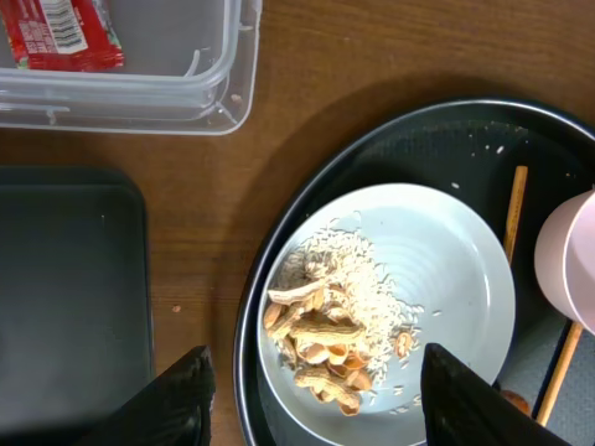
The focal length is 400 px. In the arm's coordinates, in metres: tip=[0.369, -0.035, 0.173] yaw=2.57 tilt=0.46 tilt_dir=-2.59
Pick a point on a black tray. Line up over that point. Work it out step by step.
Black tray: pixel (461, 141)
Where the gripper would land: (265, 266)
Error right in the picture ≈ 0.145 m
Error up in the picture ≈ 0.086 m
Picture right, in the arm's axes = (cos(yaw), sin(yaw)) = (cos(2.57), sin(2.57)) = (-0.841, 0.541)
Picture up, in the arm's axes = (-sin(yaw), cos(yaw)) = (-0.541, -0.841)
Move = error right × picture right + error up × picture up = 0.145 × (-0.841, 0.541) + 0.086 × (-0.541, -0.841) = (-0.168, 0.006) m
Goal = tip + move = (0.369, -0.035) + (-0.168, 0.006) = (0.201, -0.029) m
Length of the move = √((-0.168)² + 0.006²) = 0.168 m
Lined up to begin with (within 0.02 m)? 0.168 ≥ 0.02, so no
